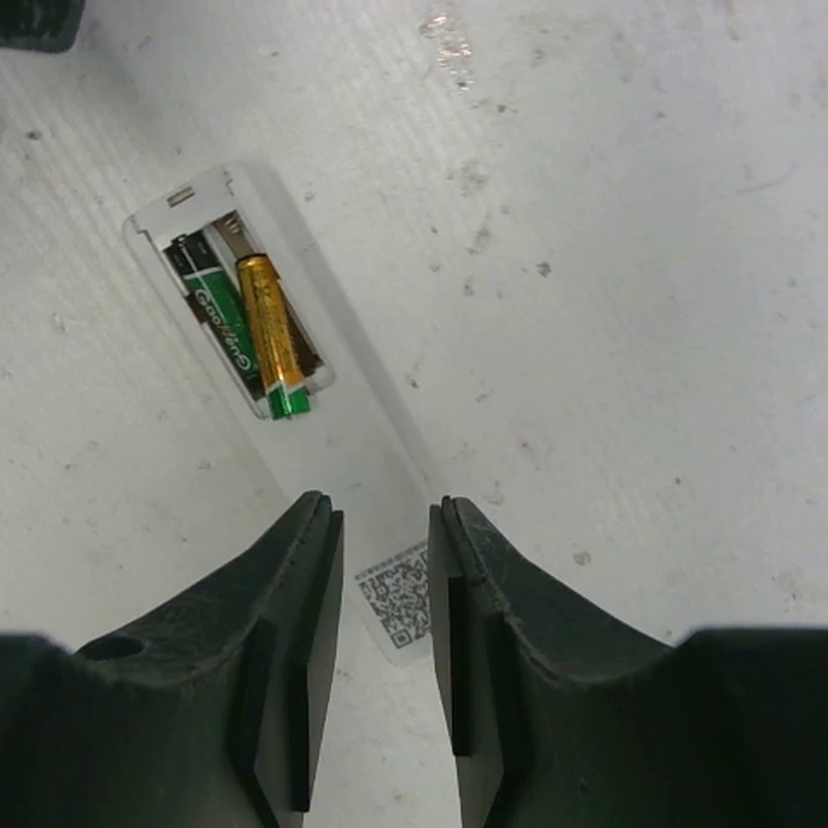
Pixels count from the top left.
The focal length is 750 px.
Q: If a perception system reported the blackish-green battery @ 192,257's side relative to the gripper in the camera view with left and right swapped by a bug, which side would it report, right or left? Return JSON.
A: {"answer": "right"}
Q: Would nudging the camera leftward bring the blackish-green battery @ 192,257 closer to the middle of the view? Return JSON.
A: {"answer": "yes"}
